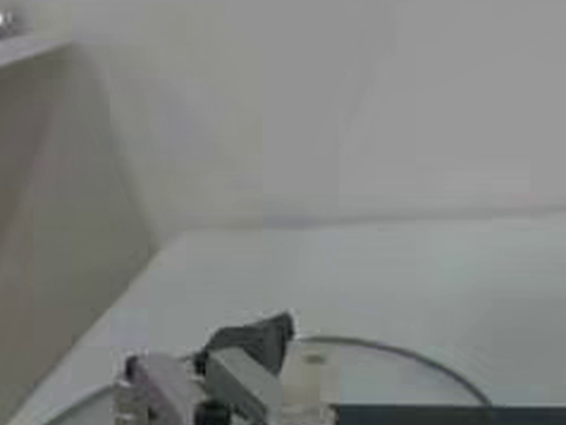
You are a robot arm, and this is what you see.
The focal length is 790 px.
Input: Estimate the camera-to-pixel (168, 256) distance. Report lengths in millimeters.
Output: 747
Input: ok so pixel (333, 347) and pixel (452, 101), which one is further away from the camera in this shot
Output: pixel (452, 101)
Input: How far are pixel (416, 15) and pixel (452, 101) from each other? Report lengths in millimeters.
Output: 84
